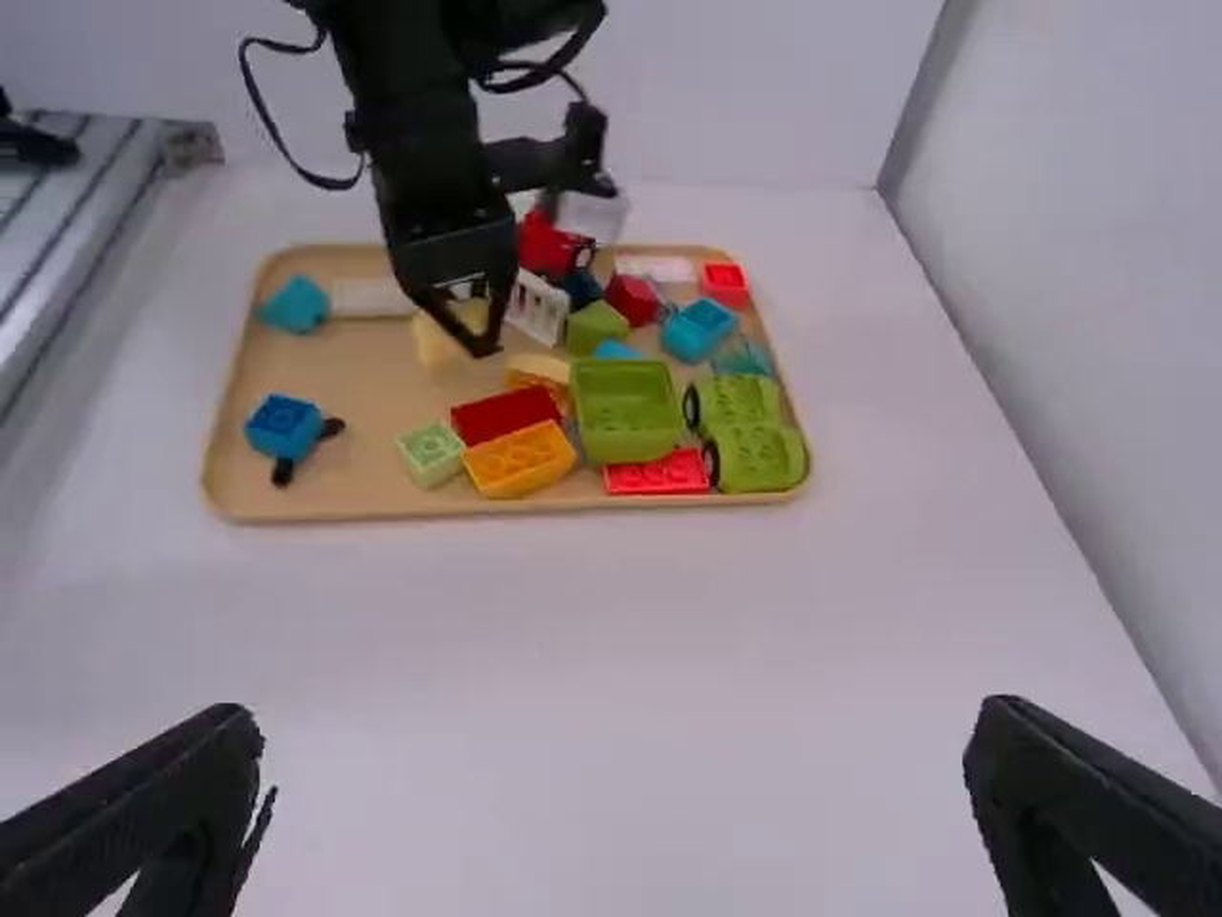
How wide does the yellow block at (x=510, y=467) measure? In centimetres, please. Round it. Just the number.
4
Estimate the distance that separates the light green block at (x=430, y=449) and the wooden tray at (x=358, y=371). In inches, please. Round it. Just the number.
4
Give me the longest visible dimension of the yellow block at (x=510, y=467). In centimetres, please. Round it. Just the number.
6
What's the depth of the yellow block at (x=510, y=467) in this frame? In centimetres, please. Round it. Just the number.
45
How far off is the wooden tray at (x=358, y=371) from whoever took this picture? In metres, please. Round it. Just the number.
0.52
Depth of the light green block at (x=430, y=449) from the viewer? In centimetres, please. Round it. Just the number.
45
